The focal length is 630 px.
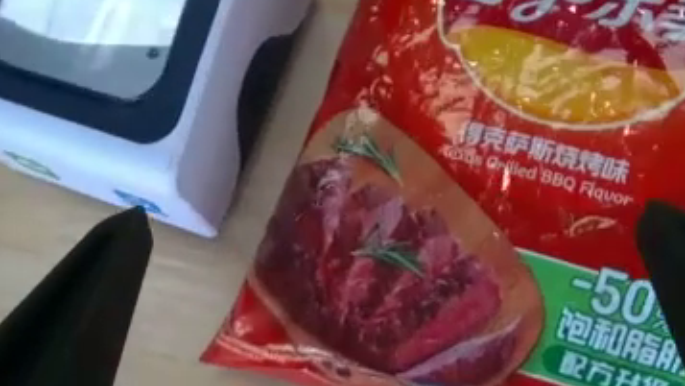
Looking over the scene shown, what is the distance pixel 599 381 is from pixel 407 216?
0.243 ft

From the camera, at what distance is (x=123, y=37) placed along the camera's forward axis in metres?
0.209

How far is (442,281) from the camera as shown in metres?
0.187

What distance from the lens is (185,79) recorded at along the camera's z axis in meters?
0.201

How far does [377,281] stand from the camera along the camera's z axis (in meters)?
0.191

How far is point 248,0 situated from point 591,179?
122 millimetres

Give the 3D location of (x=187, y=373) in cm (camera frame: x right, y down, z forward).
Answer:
(-6.0, 7.1, 24.2)

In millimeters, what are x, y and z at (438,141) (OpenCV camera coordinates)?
(30, -16, 194)

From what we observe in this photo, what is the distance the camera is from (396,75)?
20.2cm

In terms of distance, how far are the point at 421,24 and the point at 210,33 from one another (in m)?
0.066

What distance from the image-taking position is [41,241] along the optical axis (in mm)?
260

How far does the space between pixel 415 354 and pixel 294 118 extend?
0.118m

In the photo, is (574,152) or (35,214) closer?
(574,152)

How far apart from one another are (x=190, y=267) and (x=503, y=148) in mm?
132

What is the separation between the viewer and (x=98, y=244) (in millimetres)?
111

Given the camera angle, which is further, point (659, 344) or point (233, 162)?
point (233, 162)

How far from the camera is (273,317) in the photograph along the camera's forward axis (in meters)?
0.203

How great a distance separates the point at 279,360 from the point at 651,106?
0.456 ft

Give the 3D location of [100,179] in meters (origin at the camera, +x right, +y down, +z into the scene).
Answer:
(-0.080, -0.004, 0.212)

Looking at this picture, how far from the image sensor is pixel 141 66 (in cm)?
20.7

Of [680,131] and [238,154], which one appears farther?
[238,154]
